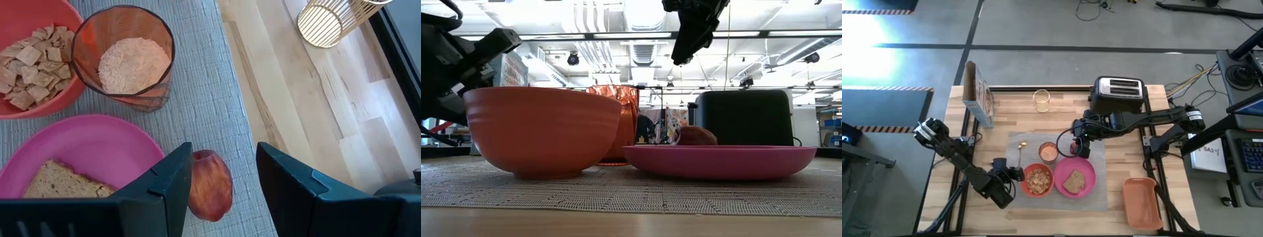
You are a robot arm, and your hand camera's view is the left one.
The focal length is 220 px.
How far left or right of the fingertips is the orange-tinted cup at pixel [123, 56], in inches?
left 4

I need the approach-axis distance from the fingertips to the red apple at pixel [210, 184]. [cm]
10

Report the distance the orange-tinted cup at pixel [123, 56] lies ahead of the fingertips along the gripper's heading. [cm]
14

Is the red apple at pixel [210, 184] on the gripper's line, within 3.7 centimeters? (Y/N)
N

